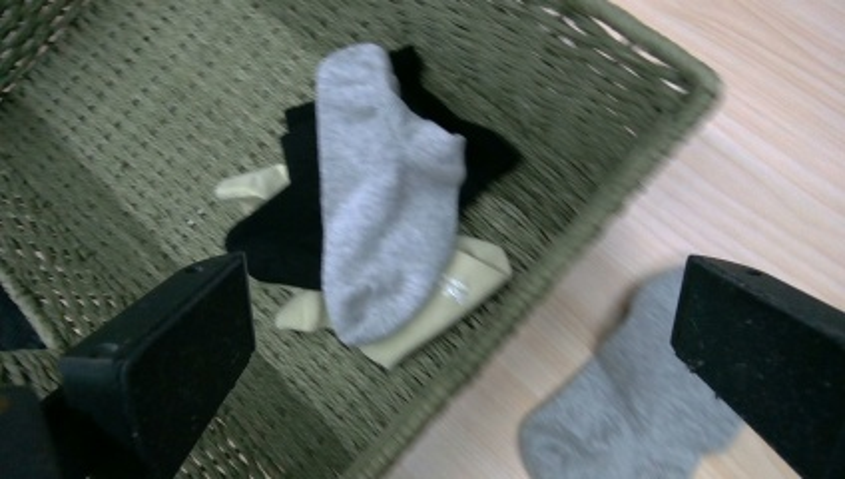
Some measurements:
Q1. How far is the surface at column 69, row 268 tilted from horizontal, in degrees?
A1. 85

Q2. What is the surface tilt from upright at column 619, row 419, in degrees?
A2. 89

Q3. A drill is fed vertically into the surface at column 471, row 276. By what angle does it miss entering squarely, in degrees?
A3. 8

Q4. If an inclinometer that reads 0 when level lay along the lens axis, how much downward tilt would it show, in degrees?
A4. 77

